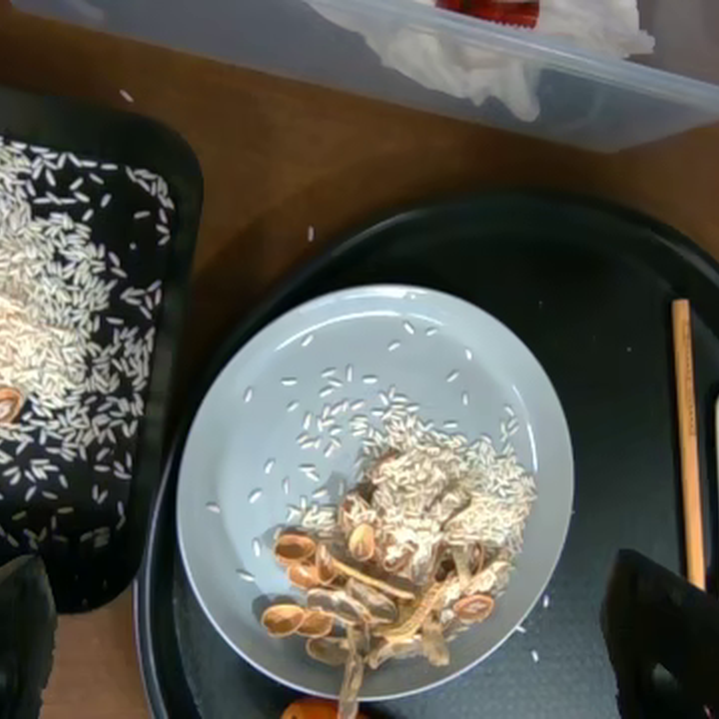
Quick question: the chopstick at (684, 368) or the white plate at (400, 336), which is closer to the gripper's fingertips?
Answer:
the white plate
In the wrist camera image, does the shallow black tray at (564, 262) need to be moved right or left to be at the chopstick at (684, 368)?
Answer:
right
